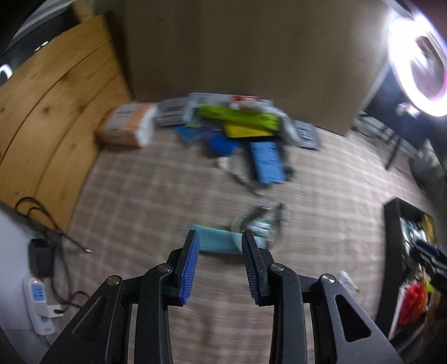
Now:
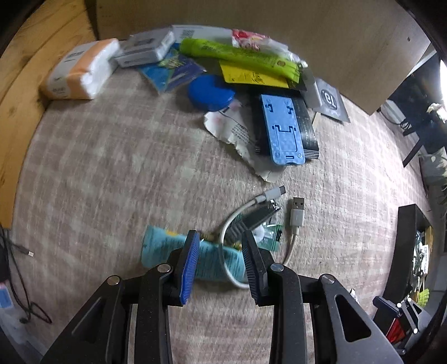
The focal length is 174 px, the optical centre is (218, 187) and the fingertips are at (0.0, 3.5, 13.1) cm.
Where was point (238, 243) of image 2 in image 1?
[242, 236]
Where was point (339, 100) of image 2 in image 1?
[313, 132]
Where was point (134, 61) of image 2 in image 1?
[169, 122]
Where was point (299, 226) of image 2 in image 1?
[285, 220]
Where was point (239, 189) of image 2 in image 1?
[243, 200]
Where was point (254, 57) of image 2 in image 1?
[247, 117]
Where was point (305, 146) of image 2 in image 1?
[285, 170]
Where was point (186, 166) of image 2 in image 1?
[211, 189]
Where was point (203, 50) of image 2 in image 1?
[215, 115]
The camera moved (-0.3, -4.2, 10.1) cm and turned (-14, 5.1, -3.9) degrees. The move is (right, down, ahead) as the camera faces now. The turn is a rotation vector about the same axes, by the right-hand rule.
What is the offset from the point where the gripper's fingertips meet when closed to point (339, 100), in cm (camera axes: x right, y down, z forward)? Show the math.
In image 1: (313, 132)
Lens distortion: too large to triangulate
Estimated depth ~ 19.6 cm
Right of the camera ~ 18.8 cm
Down from the camera ~ -13.6 cm
From the fingertips = (right, down, depth) - fingertips = (18.8, -13.6, 19.6) - (0.0, 3.5, 13.1) = (18.8, -17.1, 6.5) cm
Would closing now pinch that exact spot? no
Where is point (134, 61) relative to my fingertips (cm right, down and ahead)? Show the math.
In image 1: (169, 122)
Lens distortion: too large to triangulate
Estimated depth ~ 15.4 cm
Right of the camera ~ -10.5 cm
Down from the camera ~ -15.7 cm
From the fingertips = (right, down, depth) - fingertips = (-10.5, -15.7, 15.4) - (0.0, 3.5, 13.1) = (-10.5, -19.2, 2.3) cm
Would closing now pinch that exact spot? no
